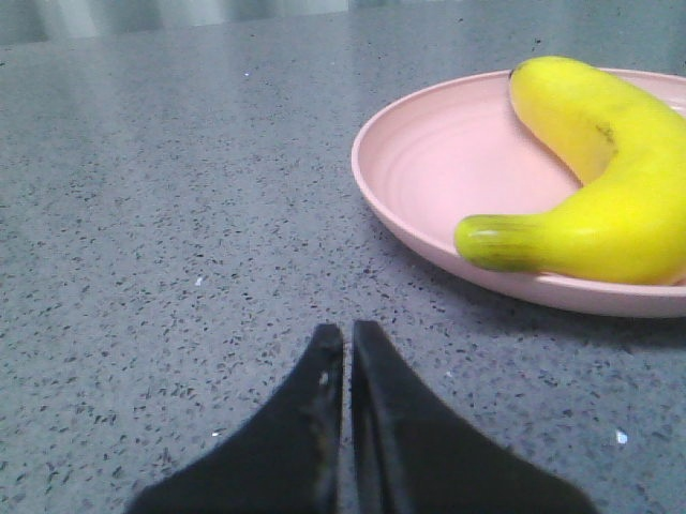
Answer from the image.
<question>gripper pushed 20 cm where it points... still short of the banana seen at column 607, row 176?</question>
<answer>no</answer>
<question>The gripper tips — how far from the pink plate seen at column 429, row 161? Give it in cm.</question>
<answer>about 18.3 cm</answer>
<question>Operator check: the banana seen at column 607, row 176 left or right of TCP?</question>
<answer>right</answer>
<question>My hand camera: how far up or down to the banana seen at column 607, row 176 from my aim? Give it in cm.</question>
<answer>up: 2.7 cm</answer>
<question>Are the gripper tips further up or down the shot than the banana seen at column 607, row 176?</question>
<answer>down</answer>
